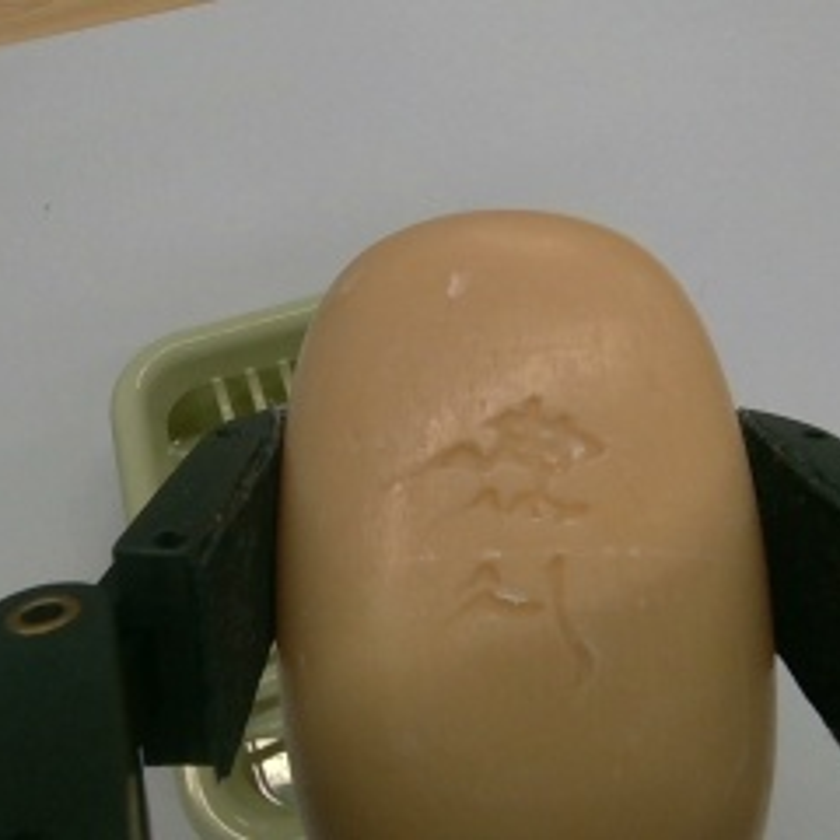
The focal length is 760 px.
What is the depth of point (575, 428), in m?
0.079
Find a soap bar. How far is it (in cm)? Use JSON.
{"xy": [526, 610], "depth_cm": 7.3}
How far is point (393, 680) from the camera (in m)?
0.073
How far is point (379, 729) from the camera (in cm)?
7.3
